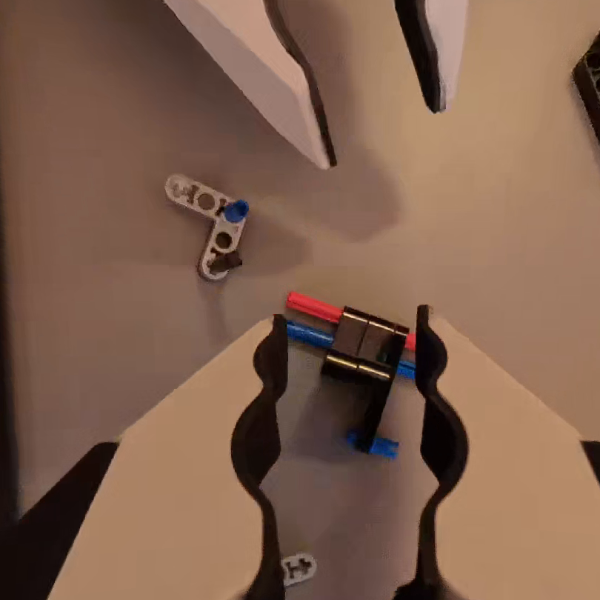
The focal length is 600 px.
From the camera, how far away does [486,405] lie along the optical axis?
0.097 m

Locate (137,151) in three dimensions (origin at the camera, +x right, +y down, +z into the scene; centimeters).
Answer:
(-4.7, -4.2, 19.2)

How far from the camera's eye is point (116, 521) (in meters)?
0.078

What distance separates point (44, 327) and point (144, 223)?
1.67 inches

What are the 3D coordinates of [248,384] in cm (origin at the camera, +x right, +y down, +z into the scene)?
(-0.9, 1.6, 10.6)

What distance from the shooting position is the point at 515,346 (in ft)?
0.583

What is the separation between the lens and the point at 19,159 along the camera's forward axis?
19.2 cm

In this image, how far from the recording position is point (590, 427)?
172 mm

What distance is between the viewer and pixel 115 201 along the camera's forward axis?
0.620 ft

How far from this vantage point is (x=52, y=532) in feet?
0.252

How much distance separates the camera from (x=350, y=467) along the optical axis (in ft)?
0.565

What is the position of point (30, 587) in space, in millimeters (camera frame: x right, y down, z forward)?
(-31, 34, 69)

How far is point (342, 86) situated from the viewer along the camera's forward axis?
0.637 ft
